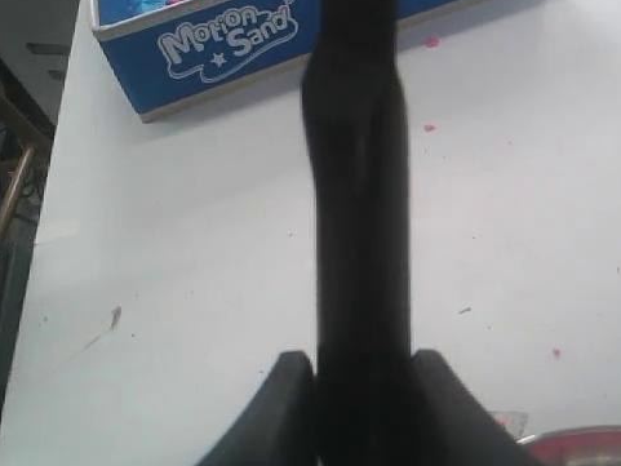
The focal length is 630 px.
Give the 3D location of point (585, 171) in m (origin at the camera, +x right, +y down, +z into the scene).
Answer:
(0.181, -0.041, 0.412)

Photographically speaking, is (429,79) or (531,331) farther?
(429,79)

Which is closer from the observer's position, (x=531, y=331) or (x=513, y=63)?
(x=531, y=331)

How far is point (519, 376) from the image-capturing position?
32.7cm

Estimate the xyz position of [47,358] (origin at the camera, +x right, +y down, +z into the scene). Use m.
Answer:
(-0.156, 0.075, 0.393)

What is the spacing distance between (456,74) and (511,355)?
25.6 centimetres

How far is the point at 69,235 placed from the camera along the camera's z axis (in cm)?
45.9

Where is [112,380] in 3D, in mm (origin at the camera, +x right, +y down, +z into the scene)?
(-113, 84, 374)

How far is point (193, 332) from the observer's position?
0.386 metres

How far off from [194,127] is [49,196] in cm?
12.0

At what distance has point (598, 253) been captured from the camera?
0.369 meters

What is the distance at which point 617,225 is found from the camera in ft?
1.246

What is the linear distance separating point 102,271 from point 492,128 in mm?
288

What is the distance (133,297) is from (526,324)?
24.0 centimetres

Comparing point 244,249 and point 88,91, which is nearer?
point 244,249

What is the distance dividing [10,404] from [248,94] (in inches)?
11.45

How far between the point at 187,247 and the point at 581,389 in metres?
0.257

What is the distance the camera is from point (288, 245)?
0.416 metres

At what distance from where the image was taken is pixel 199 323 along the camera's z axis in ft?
1.276

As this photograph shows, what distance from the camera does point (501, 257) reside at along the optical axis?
37.9cm

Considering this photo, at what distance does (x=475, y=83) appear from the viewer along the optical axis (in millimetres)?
493
